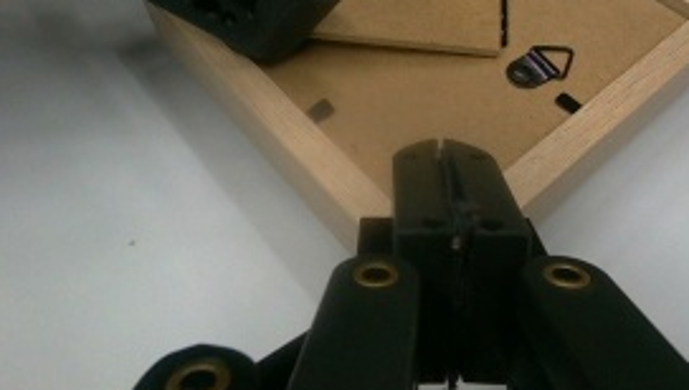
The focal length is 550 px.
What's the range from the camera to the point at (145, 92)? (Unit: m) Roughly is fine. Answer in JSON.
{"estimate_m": 0.18}

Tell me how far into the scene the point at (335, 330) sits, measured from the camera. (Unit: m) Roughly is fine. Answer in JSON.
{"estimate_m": 0.06}

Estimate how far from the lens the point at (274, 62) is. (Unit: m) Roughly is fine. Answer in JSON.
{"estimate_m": 0.14}

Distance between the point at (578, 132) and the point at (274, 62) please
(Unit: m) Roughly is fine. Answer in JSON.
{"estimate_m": 0.08}

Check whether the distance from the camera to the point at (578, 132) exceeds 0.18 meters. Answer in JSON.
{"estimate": false}

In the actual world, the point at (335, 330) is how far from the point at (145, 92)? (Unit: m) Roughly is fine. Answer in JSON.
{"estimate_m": 0.14}

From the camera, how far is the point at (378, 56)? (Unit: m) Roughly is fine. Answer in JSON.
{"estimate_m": 0.14}

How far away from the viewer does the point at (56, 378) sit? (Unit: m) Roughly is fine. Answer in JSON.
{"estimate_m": 0.13}

